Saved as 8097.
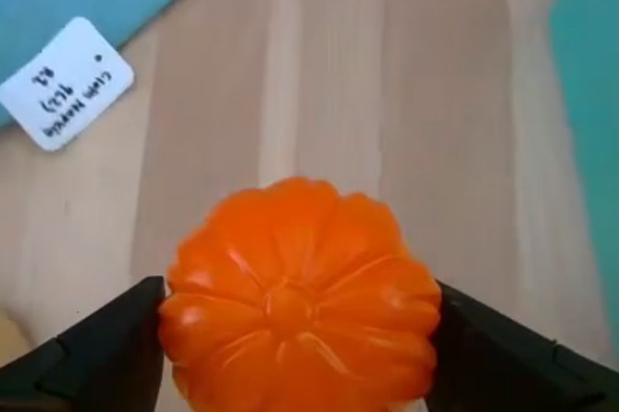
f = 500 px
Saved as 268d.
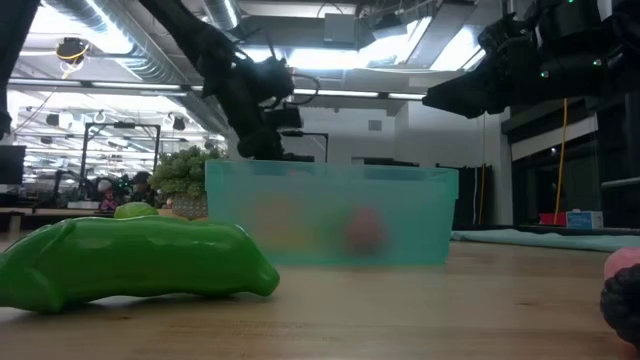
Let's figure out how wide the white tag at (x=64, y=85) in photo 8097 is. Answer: 5.0 centimetres
